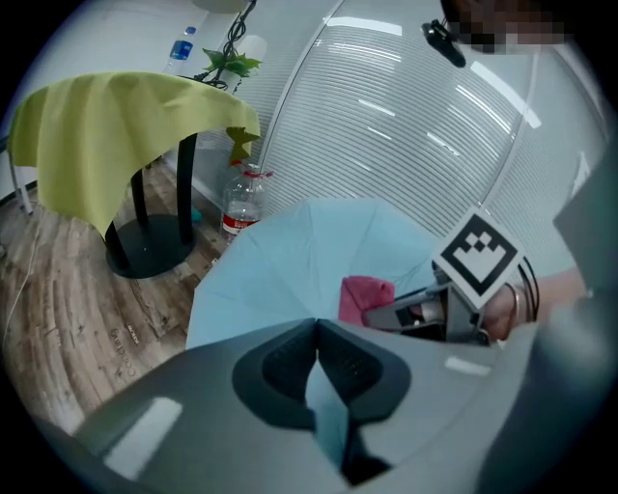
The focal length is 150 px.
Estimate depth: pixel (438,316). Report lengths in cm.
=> 11.5
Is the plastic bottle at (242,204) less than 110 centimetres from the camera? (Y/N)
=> Y.
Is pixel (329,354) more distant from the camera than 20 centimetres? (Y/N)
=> N.
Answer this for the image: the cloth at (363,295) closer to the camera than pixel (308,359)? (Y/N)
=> N.
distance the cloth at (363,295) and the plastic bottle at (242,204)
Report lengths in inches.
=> 29.7
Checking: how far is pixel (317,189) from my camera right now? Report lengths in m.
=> 0.739
